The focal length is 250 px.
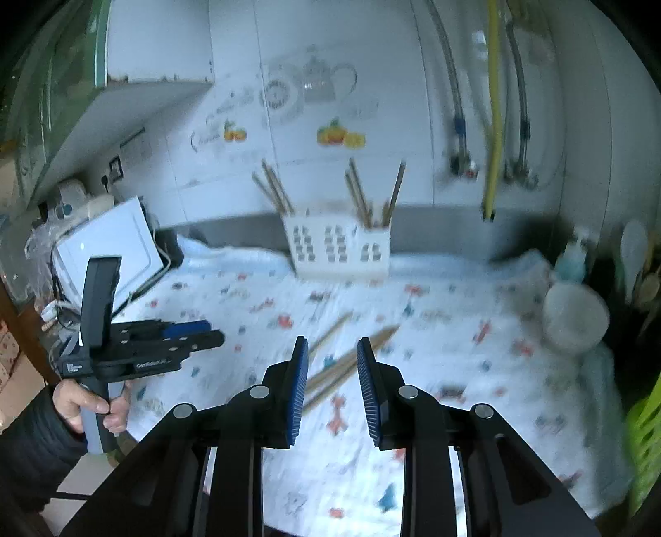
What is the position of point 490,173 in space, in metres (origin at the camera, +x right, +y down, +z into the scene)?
(0.322, -0.214, 0.400)

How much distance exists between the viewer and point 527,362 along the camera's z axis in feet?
0.858

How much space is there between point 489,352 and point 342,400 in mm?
213

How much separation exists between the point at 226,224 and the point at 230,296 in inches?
8.66

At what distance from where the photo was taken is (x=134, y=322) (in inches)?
9.12

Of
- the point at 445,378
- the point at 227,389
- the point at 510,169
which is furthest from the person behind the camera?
the point at 510,169

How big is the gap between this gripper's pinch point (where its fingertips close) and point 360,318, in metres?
0.275

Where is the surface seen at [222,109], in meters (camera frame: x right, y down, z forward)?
(-0.248, -0.395, 0.451)

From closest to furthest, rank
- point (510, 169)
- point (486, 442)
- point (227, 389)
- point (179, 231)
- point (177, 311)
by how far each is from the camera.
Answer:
point (486, 442)
point (227, 389)
point (510, 169)
point (177, 311)
point (179, 231)

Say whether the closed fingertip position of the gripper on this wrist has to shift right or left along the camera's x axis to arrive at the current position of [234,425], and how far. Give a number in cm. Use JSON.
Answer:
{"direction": "left", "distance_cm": 2.9}

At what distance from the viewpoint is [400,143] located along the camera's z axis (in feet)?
1.411

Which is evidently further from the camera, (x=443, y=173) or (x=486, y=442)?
(x=443, y=173)

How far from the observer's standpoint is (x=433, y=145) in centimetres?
41.5

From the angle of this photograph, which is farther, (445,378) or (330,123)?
(330,123)

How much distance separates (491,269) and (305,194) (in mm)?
432

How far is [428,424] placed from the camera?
0.063 metres

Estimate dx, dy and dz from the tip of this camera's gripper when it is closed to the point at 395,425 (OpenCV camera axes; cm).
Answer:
(2.0, 1.0, -5.9)

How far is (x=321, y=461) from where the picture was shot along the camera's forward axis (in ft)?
0.716

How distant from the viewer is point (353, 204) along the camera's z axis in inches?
20.80

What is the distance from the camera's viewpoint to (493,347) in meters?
0.300

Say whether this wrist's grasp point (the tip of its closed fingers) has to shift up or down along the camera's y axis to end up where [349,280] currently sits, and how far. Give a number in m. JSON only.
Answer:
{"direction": "up", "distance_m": 0.036}

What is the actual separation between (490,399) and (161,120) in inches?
35.82

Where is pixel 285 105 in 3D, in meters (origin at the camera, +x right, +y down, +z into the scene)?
(-0.091, -0.363, 0.430)

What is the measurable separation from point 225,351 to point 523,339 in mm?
466

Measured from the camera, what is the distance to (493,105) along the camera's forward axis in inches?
11.74

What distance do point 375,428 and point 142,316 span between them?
0.605 meters

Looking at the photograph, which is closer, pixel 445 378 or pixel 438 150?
pixel 445 378
